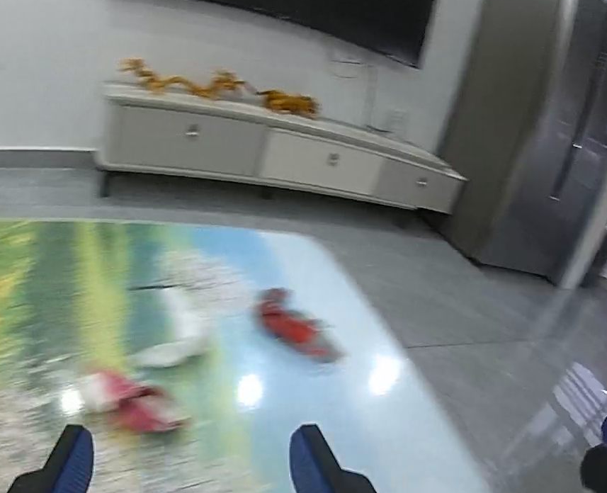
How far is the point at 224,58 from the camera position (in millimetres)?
1759

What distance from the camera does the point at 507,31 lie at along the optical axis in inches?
78.50

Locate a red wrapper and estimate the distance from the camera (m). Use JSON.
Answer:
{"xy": [293, 328], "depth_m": 0.373}

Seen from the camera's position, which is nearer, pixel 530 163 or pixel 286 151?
pixel 286 151

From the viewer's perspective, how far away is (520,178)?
6.702ft

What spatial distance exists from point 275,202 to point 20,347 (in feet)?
5.757

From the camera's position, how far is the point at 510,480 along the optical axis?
38.37 inches

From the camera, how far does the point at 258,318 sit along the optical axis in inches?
15.69

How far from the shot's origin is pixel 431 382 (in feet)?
4.027

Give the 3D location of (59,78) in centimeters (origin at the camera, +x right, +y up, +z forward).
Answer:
(-93.8, 73.8, 149.4)

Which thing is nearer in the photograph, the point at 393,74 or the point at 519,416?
the point at 519,416

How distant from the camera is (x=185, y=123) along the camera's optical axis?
1.550 metres

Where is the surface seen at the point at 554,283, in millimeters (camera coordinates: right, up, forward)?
(1805, -171, 2721)

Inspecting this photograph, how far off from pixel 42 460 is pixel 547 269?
3034 millimetres

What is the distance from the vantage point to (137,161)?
60.67 inches

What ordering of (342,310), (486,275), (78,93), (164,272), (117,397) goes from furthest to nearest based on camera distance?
(486,275) > (78,93) > (342,310) > (164,272) > (117,397)

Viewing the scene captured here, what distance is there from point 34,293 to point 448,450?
0.388 meters

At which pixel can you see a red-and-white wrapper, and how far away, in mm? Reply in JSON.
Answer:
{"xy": [132, 399], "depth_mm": 238}

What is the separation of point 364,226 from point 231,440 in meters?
1.918
